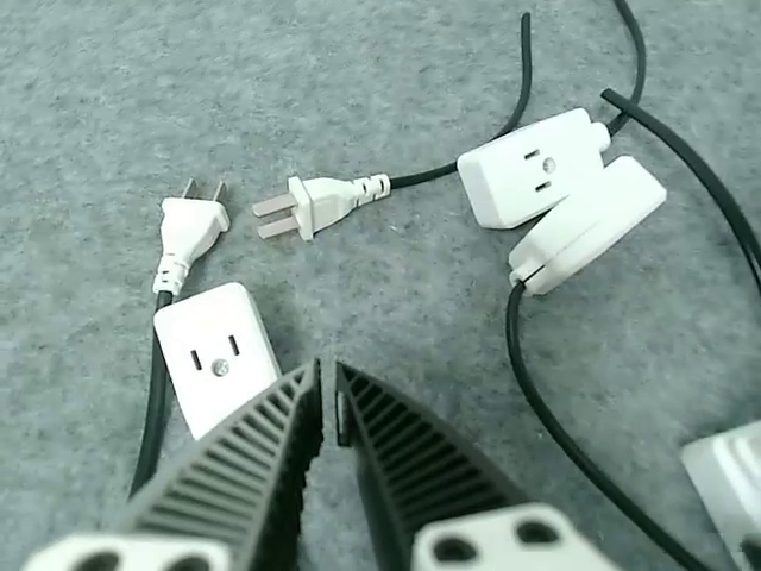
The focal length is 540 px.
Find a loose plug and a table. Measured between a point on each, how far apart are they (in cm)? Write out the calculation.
Loose plug: pixel (313, 205), depth: about 19.4 cm
Table: pixel (394, 308), depth: about 19.4 cm
Difference across the image: about 4.8 cm
Depth difference = 19.4 - 19.4 = 0.0 cm
Distance = sqrt(difference across the image^2 + depth difference^2) = sqrt(4.8^2 + 0.0^2) = 4.8 cm
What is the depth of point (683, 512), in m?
0.16
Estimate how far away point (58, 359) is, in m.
0.19
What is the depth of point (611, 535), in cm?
15.8
